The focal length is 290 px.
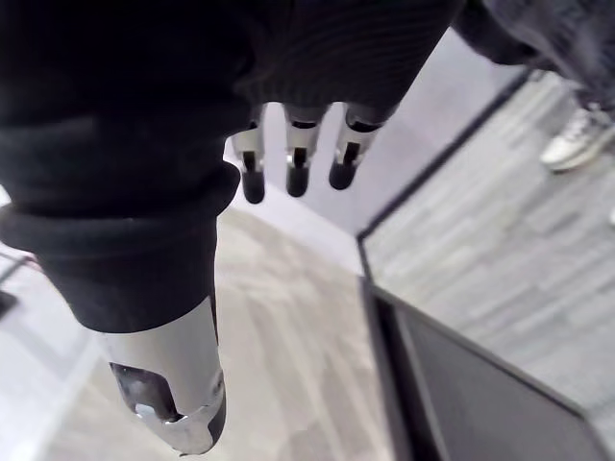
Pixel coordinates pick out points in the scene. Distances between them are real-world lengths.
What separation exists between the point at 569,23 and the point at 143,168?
0.158m

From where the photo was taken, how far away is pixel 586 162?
67.5 centimetres

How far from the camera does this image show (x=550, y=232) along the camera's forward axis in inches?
26.74

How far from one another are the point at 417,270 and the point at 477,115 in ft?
2.185

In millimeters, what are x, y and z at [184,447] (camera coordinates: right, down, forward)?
(-36, 64, 89)

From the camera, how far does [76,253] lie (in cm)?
5.0

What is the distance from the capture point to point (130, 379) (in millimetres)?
68

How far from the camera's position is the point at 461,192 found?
98.4cm

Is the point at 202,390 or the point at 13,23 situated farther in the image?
the point at 202,390

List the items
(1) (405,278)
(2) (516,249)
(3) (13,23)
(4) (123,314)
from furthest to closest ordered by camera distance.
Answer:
1. (1) (405,278)
2. (2) (516,249)
3. (4) (123,314)
4. (3) (13,23)

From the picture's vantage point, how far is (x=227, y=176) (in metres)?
0.060

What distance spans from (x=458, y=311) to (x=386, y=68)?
2.896 ft

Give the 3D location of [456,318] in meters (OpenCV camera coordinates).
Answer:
(0.429, 0.217, 0.796)

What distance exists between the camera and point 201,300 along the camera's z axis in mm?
68

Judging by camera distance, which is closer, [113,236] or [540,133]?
[113,236]

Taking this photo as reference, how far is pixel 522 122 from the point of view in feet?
2.930

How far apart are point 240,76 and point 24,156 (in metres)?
0.035

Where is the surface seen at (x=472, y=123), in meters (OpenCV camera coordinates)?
(0.663, -0.450, 1.122)

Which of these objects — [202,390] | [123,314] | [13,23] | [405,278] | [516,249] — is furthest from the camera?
[405,278]

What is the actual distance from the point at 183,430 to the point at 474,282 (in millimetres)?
880

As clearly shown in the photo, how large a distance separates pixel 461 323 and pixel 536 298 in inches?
7.39

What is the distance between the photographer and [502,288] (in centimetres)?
72.4

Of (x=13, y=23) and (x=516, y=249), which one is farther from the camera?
(x=516, y=249)
